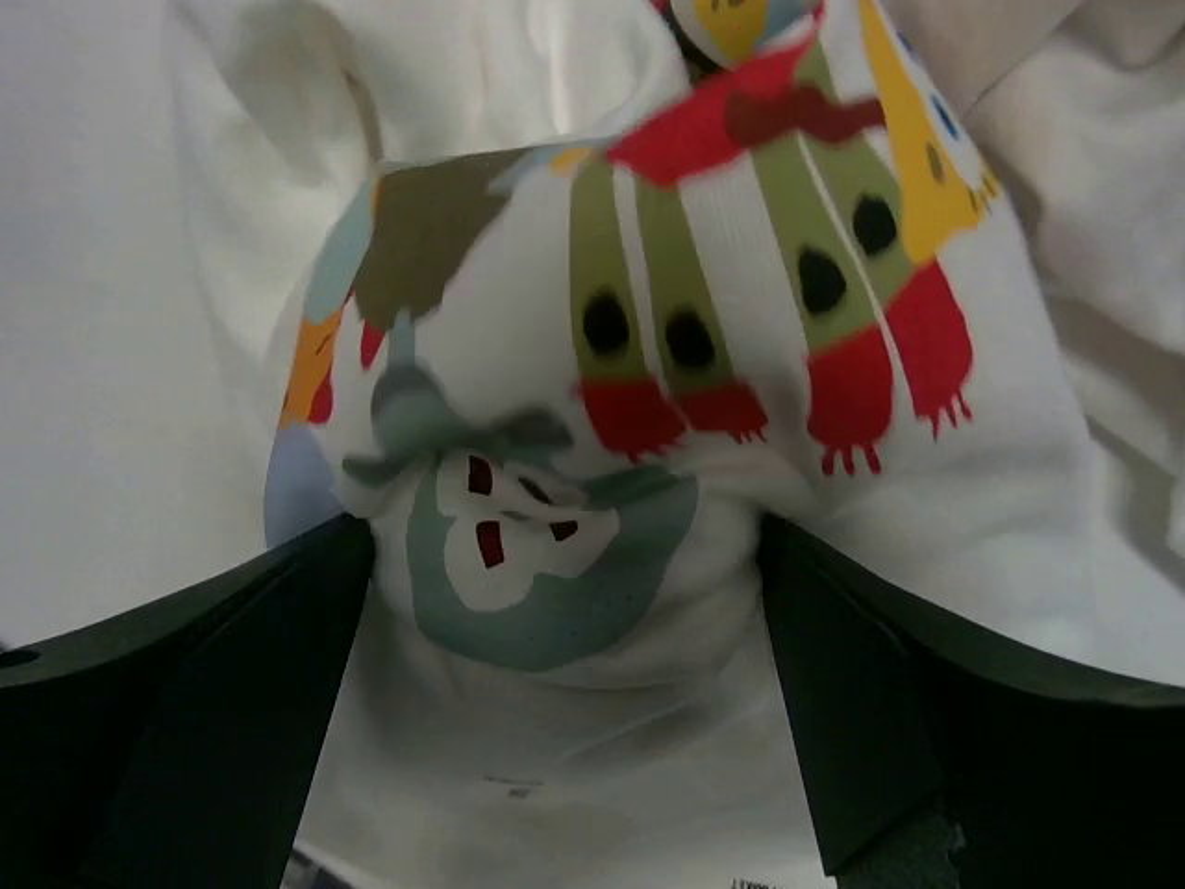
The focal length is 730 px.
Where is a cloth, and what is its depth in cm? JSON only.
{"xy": [586, 356], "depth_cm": 10.9}
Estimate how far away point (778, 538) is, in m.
0.13
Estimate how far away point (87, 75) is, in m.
0.18
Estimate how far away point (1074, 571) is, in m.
0.15
